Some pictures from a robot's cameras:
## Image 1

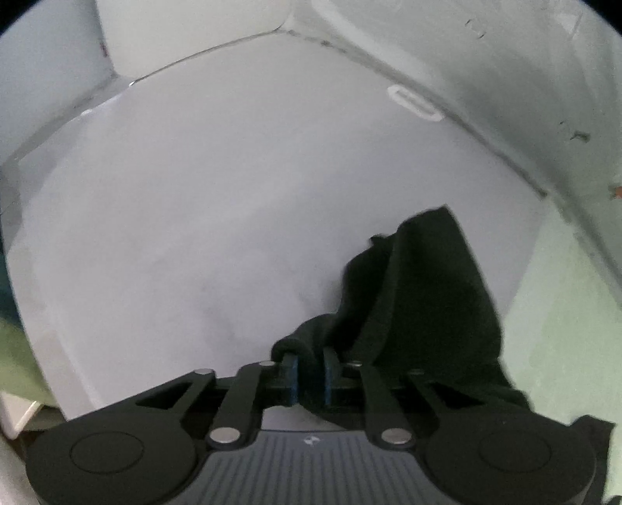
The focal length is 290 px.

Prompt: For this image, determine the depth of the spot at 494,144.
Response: Roughly 38.4 centimeters

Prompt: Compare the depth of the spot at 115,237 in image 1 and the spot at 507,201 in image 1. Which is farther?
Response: The spot at 507,201 in image 1

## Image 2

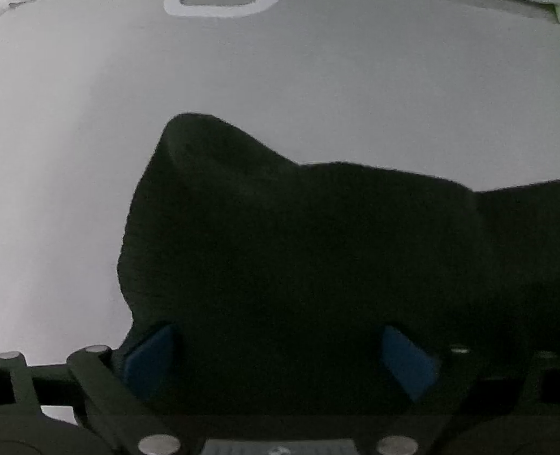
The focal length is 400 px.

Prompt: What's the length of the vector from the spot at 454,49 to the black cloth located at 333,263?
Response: Roughly 15.3 centimeters

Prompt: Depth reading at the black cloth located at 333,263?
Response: Roughly 15.1 centimeters

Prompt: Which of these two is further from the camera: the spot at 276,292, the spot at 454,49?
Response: The spot at 454,49

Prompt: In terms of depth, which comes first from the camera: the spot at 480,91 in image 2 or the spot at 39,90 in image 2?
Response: The spot at 480,91 in image 2

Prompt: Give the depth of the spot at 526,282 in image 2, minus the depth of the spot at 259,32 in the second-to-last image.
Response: -30.9 centimeters

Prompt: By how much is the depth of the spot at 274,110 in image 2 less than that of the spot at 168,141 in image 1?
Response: 9.0 centimeters

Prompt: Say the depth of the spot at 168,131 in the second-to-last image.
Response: Roughly 30.2 centimeters

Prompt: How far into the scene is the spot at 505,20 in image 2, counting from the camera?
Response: Roughly 21.7 centimeters

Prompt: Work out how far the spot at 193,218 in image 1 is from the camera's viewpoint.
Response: Roughly 25.9 centimeters

